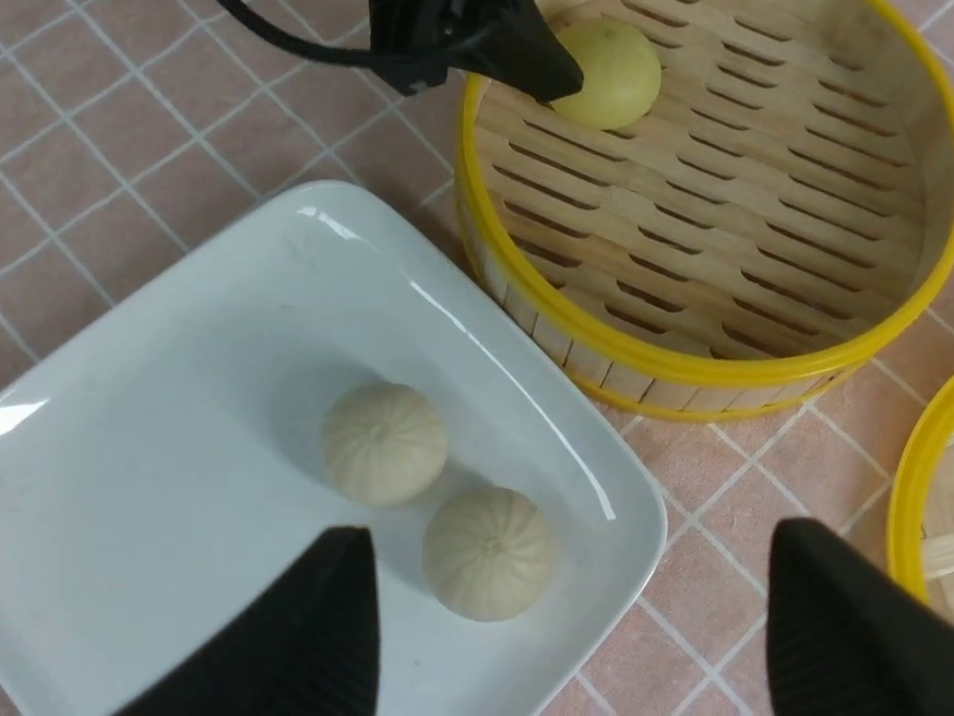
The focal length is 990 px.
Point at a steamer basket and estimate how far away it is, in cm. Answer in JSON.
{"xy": [714, 245], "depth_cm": 45.5}
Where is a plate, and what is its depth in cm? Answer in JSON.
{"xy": [122, 496], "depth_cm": 41.9}
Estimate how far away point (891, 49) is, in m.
0.464
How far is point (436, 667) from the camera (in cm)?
40.2
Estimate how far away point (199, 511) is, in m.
0.419
